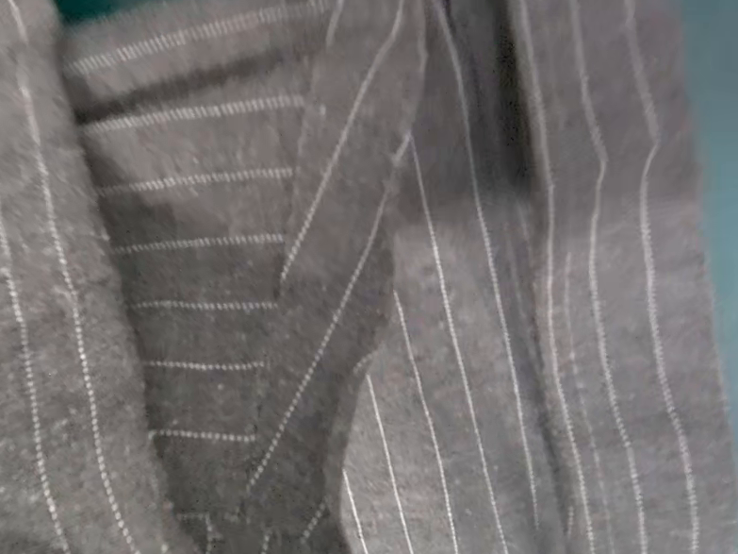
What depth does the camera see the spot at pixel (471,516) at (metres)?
0.170 m
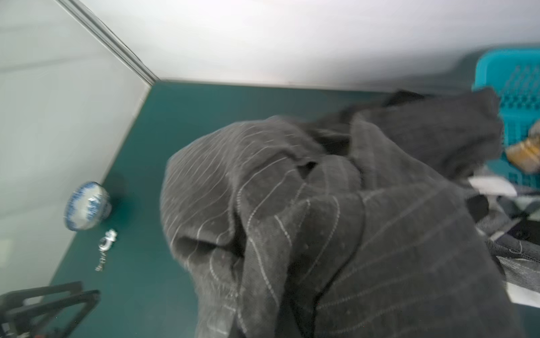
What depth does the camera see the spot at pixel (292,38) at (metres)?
0.446 m
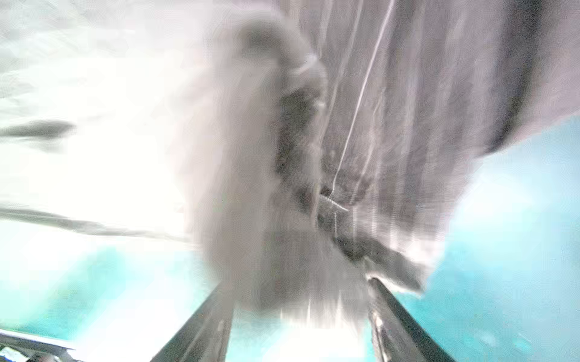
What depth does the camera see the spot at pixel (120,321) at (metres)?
0.244 m
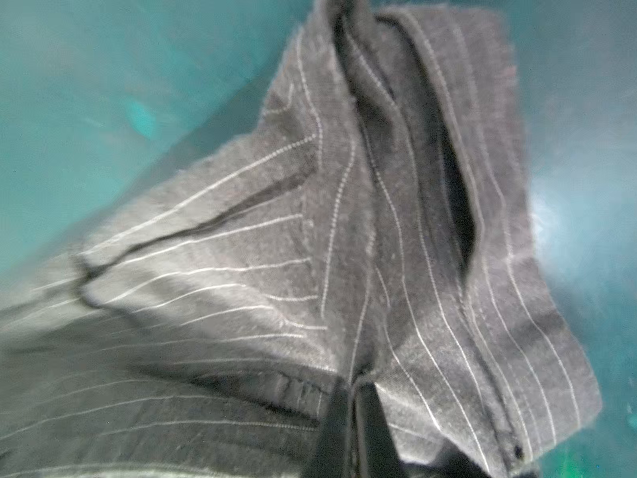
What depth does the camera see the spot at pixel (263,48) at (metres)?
0.097 m
